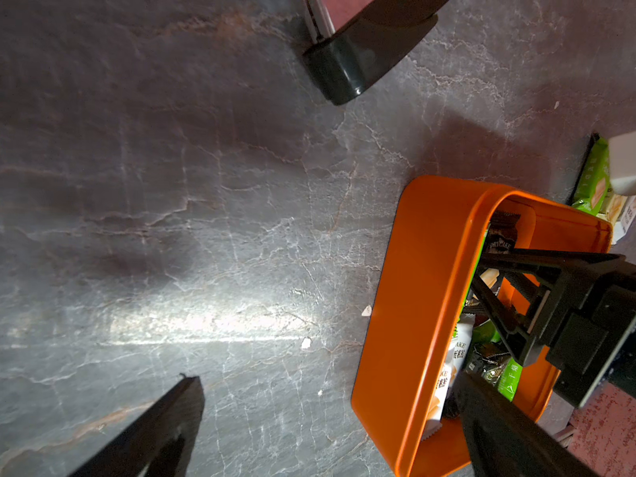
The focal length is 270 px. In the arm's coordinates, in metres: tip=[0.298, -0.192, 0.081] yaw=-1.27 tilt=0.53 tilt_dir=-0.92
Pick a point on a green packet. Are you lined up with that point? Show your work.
Green packet: pixel (589, 196)
Spot straight below the gripper: (272, 297)
Error right in the picture ≈ 0.336 m
Error up in the picture ≈ 0.031 m
Picture right, in the arm's axes = (cos(yaw), sin(yaw)) = (cos(-1.27), sin(-1.27)) = (0.296, -0.955)
Picture up, in the arm's axes = (-sin(yaw), cos(yaw)) = (0.955, 0.296)
Move = error right * picture right + error up * picture up = 0.336 * (0.296, -0.955) + 0.031 * (0.955, 0.296) = (0.129, -0.312) m
New position = tip + move = (0.298, -0.192) + (0.129, -0.312) = (0.427, -0.504) m
Distance to move = sqrt(0.129^2 + (-0.312)^2) = 0.338 m
Lined up (within 0.02 m)? 0.338 >= 0.02, so no
